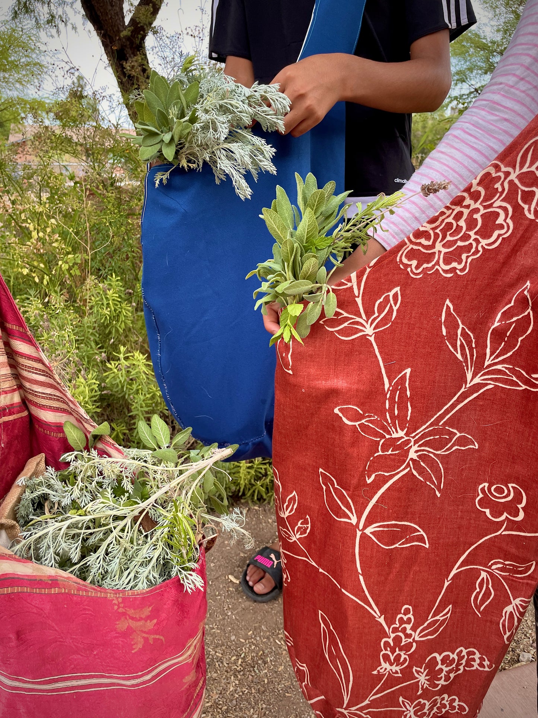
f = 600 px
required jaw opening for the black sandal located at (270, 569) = 0.10 m
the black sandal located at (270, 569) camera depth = 1.51 m
